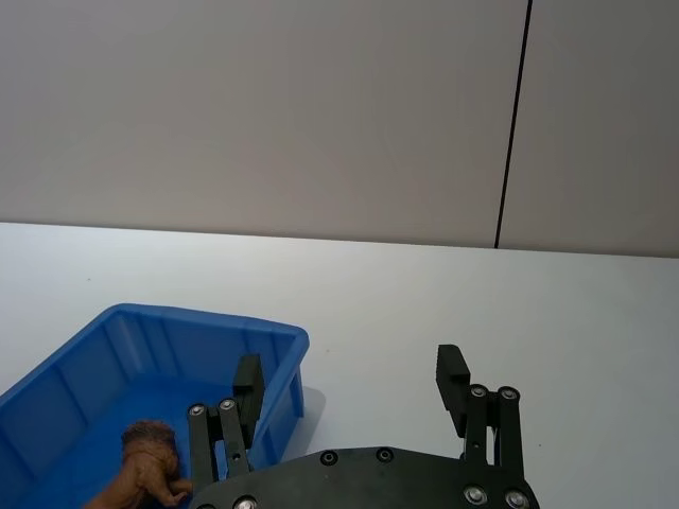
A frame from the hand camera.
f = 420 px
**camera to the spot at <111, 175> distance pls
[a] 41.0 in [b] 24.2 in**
[b]

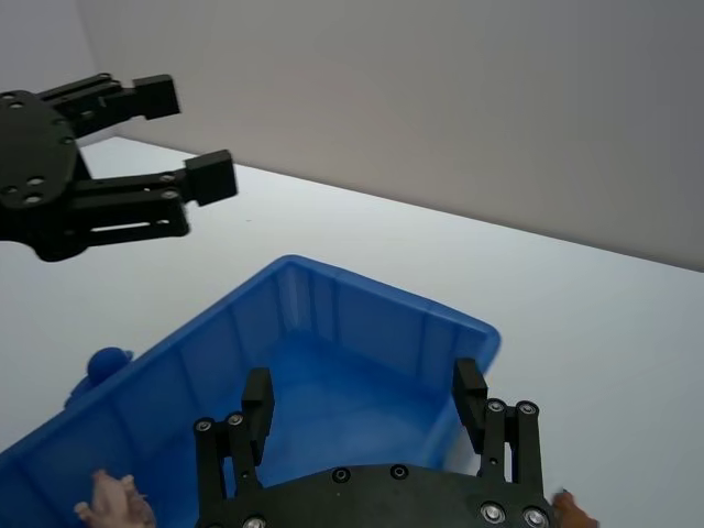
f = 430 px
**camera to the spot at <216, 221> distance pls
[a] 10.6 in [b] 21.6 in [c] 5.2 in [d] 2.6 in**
[b]

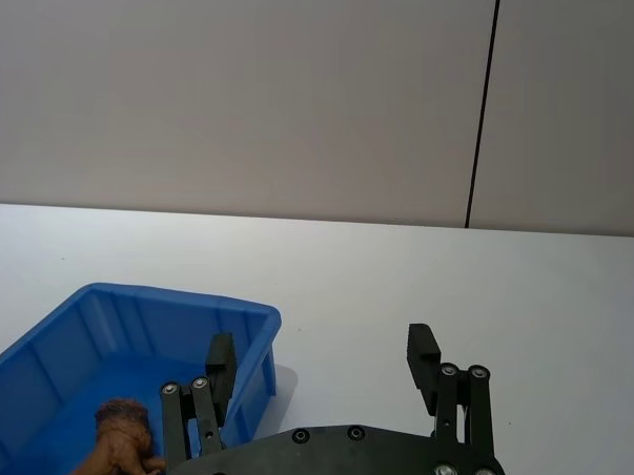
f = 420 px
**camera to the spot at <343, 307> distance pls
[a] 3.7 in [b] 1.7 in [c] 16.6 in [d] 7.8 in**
[c]

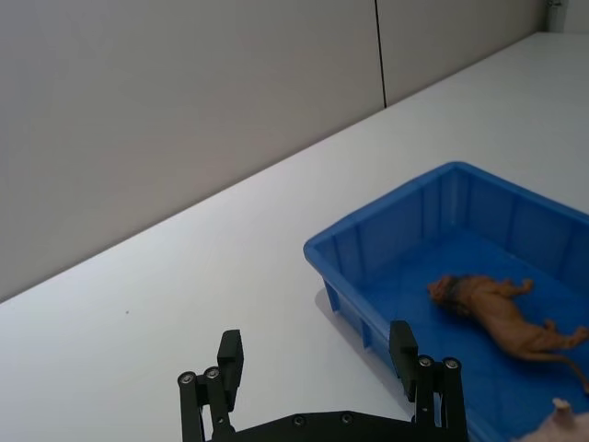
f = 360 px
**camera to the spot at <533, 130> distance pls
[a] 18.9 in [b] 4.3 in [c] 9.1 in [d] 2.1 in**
[a]

